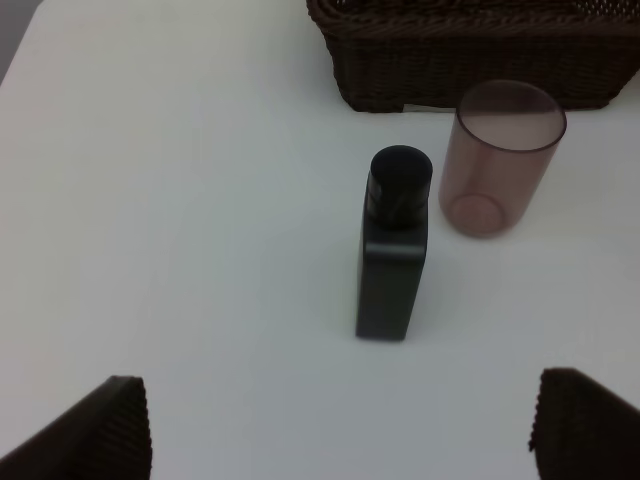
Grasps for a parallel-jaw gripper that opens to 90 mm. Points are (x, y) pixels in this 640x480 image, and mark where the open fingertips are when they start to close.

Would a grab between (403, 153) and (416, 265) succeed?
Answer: Yes

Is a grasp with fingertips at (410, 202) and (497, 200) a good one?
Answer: No

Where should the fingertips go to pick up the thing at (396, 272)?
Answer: [[343, 216], [447, 219]]

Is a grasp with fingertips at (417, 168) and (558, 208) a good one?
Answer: No

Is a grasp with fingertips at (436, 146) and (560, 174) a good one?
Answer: Yes

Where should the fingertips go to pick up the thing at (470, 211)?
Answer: [[434, 130], [568, 168]]

